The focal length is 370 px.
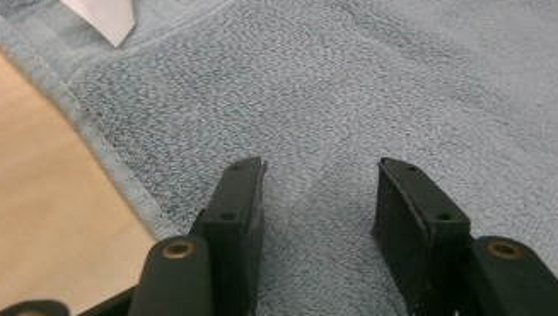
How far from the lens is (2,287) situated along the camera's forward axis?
9.5 cm

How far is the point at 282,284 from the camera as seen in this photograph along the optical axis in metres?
0.095

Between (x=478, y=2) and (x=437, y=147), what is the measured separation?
112 mm

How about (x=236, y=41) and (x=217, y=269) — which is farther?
(x=236, y=41)

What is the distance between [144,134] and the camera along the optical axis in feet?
0.386

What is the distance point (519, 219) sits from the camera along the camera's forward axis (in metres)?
0.121

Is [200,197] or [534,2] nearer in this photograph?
[200,197]

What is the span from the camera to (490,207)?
0.122 meters

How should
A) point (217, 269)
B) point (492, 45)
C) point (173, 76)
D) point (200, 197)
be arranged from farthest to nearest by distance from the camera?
point (492, 45) → point (173, 76) → point (200, 197) → point (217, 269)

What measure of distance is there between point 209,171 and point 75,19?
90 mm

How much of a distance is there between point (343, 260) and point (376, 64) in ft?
0.324

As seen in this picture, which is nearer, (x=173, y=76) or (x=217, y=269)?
(x=217, y=269)

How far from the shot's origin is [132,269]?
104 mm

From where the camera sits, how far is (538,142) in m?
0.149

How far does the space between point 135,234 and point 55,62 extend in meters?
0.071

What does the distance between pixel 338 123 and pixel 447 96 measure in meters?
0.057

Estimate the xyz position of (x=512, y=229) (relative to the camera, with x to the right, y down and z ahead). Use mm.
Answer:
(76, 23, 118)

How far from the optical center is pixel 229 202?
0.080 meters

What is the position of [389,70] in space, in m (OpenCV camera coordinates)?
(0.049, -0.038, 0.164)

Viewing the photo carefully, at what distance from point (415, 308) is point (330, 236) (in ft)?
0.108

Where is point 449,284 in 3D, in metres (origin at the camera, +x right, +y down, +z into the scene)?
(0.034, 0.025, 0.073)

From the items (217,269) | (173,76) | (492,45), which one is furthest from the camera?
(492,45)

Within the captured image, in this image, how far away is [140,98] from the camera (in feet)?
0.418
